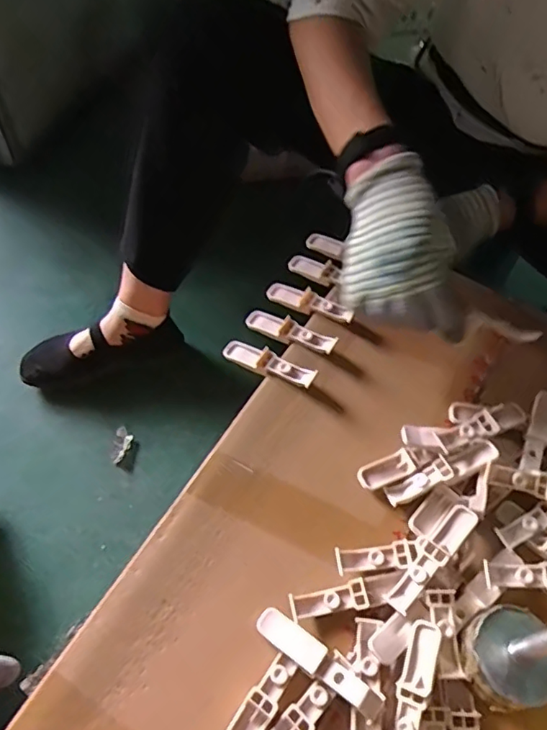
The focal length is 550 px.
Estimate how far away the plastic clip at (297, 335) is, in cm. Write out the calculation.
Edges: (247, 315), (334, 347)
Actual size: about 9.3 cm
Size in the image = sqrt((334 - 247)^2 + (347 - 315)^2) = 93 px
Depth = focal length * actual size / size in the image = 550 * 9.3 / 93 = 55.0 cm
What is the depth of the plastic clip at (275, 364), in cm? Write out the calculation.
Edges: (224, 347), (313, 380)
Actual size: about 9.2 cm
Size in the image = sqrt((313 - 224)^2 + (380 - 347)^2) = 95 px
Depth = focal length * actual size / size in the image = 550 * 9.2 / 95 = 53.3 cm
